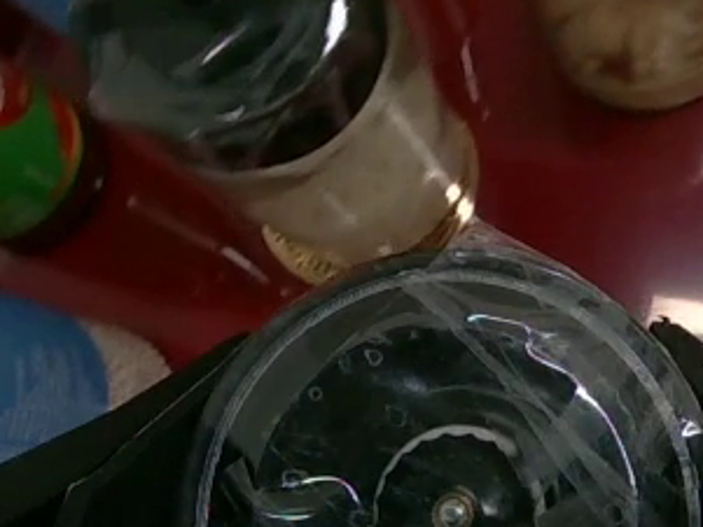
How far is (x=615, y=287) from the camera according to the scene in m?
0.26

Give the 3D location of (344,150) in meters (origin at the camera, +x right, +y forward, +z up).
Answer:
(-0.001, 0.199, 0.024)

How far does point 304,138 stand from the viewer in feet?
0.62

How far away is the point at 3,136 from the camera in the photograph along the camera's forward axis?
0.27m

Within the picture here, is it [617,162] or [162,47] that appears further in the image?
[617,162]

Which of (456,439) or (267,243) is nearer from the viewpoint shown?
(456,439)

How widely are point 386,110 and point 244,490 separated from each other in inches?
4.67

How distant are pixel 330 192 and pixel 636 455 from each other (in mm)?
129

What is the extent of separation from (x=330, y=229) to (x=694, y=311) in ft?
0.34

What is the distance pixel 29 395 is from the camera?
220mm

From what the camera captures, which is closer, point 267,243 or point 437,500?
point 437,500

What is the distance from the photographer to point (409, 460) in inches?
3.93

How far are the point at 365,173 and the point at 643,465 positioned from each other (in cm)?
13.0

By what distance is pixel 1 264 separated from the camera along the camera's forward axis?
0.32 meters

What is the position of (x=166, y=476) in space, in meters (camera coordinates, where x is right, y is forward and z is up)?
(-0.019, 0.103, -0.023)

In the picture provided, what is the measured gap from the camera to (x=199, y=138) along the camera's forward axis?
0.18 metres

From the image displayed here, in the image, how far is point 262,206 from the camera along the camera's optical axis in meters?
0.22
